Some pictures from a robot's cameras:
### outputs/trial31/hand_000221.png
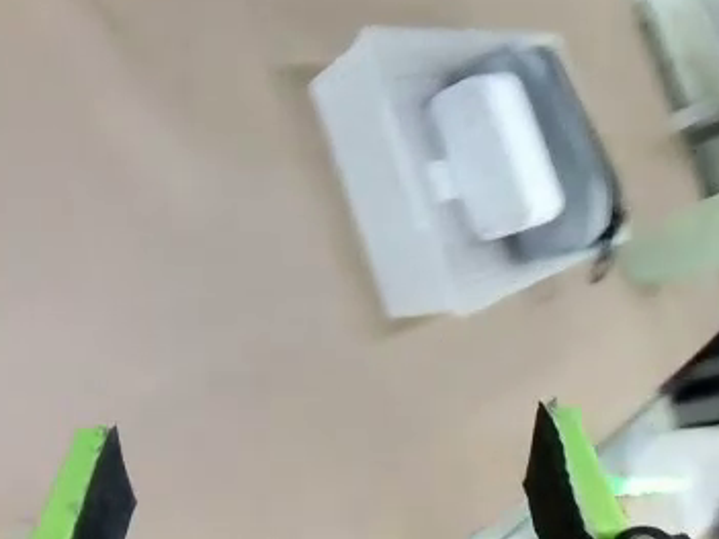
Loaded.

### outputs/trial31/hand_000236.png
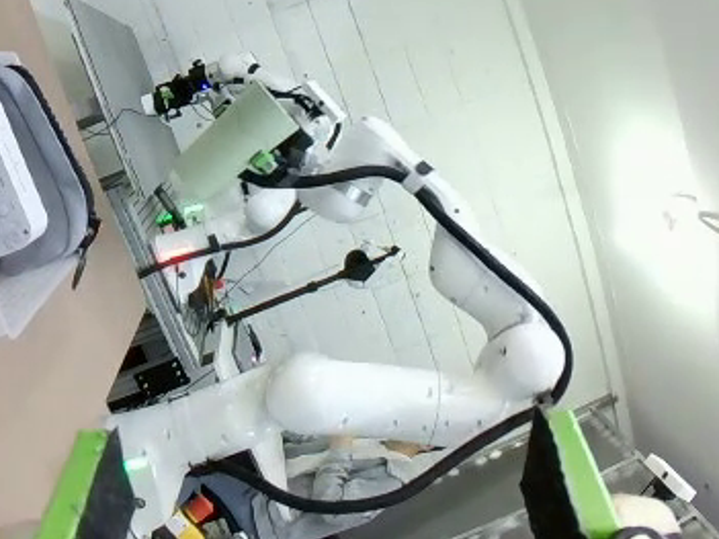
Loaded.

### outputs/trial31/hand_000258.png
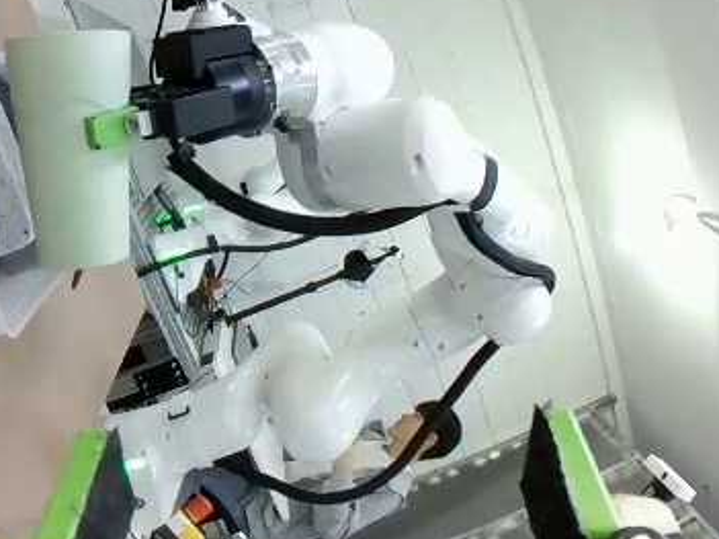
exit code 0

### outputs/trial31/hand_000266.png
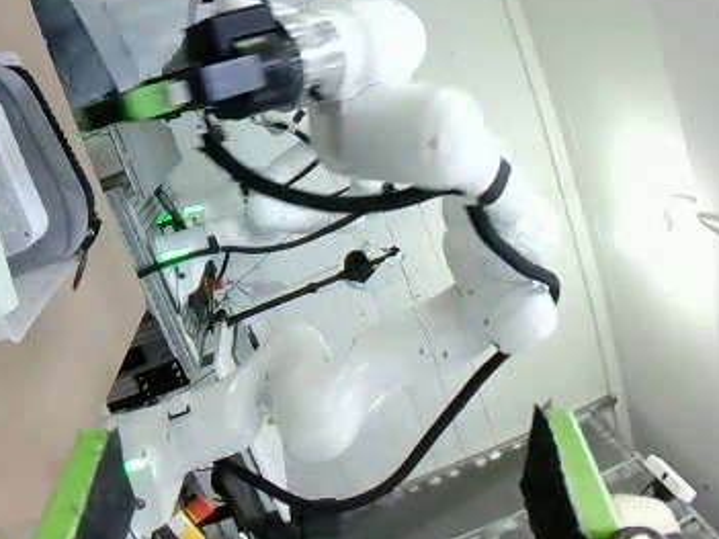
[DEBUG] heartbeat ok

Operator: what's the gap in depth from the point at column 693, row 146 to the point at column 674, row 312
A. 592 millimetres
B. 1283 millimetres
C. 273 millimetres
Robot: A
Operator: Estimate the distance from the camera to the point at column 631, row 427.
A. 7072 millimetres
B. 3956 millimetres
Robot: B
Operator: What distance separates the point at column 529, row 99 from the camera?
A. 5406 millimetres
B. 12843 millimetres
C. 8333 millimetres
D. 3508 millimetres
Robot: D
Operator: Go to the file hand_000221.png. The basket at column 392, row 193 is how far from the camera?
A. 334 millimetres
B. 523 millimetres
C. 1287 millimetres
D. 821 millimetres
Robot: B
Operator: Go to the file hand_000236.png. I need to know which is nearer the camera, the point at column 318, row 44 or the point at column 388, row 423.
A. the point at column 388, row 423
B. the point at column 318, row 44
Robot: A
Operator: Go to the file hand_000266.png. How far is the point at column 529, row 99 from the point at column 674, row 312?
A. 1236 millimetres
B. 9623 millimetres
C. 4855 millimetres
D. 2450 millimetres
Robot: A
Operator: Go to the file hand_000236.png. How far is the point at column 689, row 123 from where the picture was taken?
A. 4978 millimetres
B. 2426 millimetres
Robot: B
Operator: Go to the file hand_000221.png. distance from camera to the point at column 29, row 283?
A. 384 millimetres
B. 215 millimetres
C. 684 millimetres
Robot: A
